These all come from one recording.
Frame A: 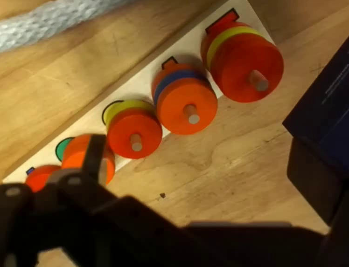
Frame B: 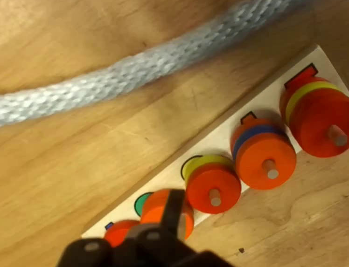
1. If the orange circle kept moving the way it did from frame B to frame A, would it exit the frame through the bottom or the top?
the top
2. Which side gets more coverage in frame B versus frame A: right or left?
left
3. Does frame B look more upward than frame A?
yes
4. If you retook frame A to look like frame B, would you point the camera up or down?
up
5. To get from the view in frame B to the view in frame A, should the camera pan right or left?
right
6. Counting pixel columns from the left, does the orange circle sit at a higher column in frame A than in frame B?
no
